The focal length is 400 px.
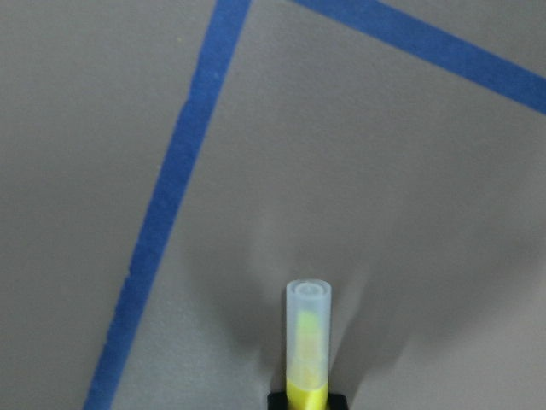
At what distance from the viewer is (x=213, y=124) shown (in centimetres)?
13.1

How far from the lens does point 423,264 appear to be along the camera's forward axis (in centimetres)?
14.4

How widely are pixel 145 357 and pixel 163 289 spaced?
2.9 cm

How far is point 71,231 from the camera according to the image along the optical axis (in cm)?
13.9

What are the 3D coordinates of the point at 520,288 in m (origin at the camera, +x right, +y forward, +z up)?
(0.093, 0.147, -0.031)

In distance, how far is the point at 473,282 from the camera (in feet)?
0.481

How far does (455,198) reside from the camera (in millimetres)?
139

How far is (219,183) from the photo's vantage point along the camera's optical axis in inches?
5.36

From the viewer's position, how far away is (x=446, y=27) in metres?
0.125

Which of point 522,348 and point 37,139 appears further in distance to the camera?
point 522,348

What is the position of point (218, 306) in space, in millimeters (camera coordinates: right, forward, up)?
(-20, 147, -38)

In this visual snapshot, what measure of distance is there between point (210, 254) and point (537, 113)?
0.122 metres

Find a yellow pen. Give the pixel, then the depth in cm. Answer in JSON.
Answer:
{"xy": [306, 351], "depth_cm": 14.3}

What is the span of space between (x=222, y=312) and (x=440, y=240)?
0.084 meters

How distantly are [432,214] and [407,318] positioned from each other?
0.134 ft

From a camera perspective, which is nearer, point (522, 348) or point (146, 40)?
point (146, 40)

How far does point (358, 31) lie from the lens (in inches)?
4.93
